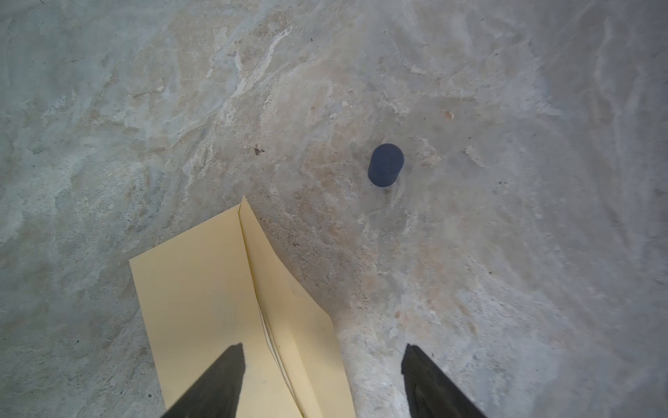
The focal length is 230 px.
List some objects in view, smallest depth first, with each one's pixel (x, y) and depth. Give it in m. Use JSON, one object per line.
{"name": "dark blue cylinder", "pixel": [387, 160], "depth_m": 0.180}
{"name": "yellow paper envelope", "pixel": [217, 284], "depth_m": 0.197}

